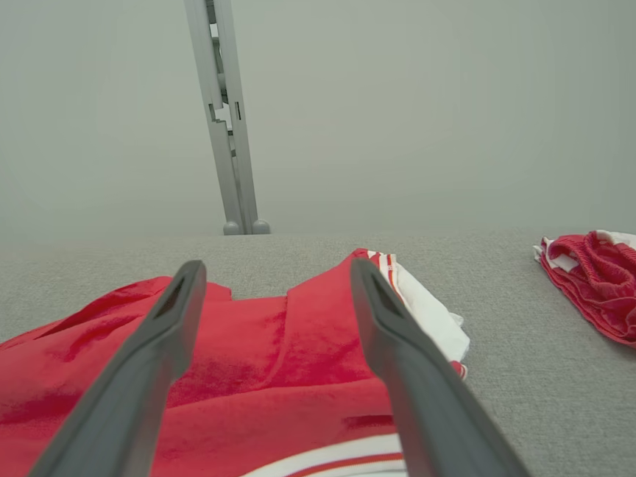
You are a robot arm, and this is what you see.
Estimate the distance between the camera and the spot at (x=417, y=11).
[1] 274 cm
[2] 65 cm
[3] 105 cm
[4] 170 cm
2

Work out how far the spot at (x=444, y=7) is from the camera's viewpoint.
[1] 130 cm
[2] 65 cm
2

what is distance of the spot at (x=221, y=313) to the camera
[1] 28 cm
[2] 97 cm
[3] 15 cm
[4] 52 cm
1

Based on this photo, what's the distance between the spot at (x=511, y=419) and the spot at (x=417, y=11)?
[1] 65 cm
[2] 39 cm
1

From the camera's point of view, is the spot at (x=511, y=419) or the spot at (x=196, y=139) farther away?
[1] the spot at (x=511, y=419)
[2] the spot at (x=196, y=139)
2

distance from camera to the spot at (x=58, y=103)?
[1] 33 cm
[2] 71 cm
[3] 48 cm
2

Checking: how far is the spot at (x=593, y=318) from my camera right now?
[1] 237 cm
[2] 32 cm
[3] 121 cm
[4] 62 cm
2

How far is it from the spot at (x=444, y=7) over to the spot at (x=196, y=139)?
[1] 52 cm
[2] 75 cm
1

